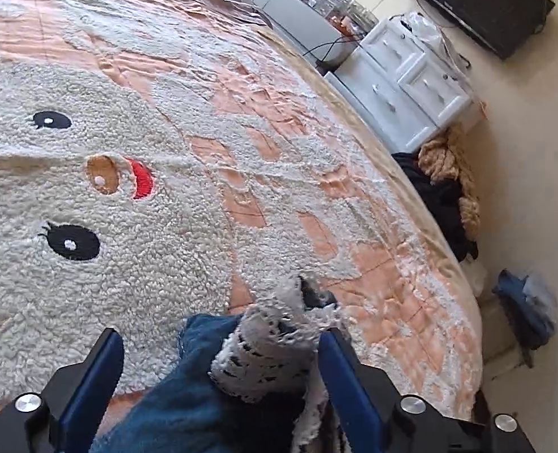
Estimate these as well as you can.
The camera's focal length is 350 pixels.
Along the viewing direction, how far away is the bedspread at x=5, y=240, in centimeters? 13.5 centimeters
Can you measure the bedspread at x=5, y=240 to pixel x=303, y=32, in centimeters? 167.1 centimeters
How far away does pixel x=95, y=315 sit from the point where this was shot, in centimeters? 14.8 centimeters
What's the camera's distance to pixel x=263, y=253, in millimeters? 263 millimeters
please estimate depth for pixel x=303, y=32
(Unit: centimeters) 149.0 centimeters
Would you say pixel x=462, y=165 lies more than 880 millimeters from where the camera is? yes
